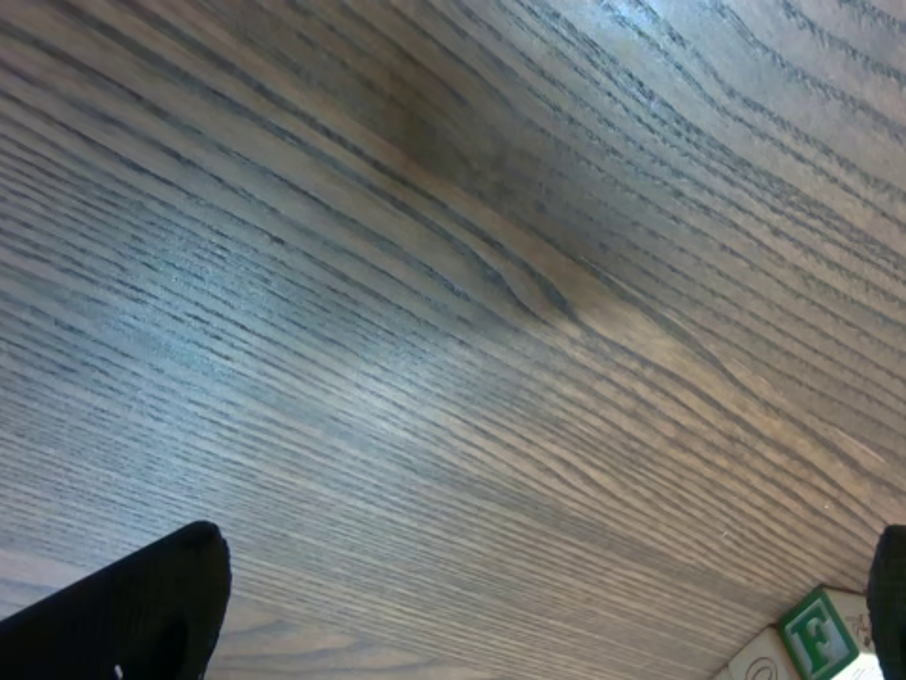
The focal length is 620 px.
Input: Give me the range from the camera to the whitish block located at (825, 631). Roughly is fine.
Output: ~238 mm
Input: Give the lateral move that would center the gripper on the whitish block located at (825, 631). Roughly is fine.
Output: Right by 112 mm
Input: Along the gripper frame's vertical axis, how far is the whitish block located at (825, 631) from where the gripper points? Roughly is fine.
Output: Down by 135 mm
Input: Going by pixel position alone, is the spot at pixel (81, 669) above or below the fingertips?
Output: Below
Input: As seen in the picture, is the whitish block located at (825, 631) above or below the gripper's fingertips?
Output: Below
